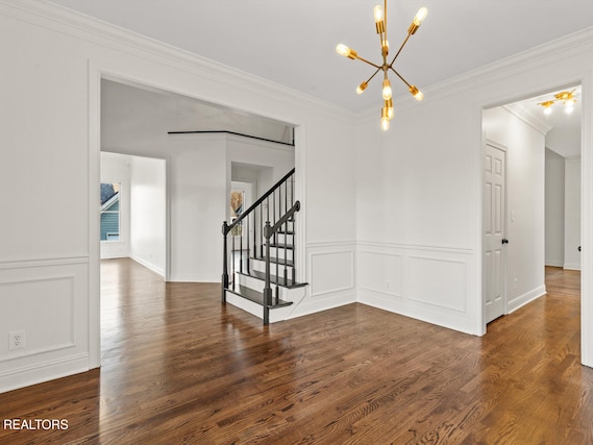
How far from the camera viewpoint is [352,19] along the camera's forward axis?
2.50 m

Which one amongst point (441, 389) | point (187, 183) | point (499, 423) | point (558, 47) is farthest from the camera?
point (187, 183)

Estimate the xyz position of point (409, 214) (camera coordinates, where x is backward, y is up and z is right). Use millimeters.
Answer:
(-4026, 108, 1437)

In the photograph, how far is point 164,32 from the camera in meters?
2.75

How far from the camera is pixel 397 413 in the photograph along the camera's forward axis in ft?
6.53

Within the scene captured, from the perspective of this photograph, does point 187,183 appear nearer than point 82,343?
No

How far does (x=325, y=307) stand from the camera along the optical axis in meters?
4.28

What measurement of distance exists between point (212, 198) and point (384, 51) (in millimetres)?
4920

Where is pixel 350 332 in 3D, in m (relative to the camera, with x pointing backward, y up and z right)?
(-3.41, -1.18, 0.58)

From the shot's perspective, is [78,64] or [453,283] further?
[453,283]

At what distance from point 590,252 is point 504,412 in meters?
1.58

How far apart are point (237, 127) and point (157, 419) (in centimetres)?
570

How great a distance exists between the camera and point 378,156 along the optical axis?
440 cm

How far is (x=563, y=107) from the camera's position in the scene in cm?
446

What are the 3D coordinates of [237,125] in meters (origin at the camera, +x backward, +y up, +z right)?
(-6.70, 2.02, -1.23)

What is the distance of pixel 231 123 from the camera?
21.7ft

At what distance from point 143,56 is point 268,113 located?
1.36 metres

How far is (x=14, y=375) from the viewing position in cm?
233

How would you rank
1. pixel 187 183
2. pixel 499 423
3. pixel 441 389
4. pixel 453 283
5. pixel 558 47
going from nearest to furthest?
pixel 499 423
pixel 441 389
pixel 558 47
pixel 453 283
pixel 187 183

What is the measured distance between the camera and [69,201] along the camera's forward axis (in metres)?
2.54

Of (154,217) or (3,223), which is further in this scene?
(154,217)

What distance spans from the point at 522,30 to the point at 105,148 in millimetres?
5701

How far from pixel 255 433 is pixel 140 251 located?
25.8 ft
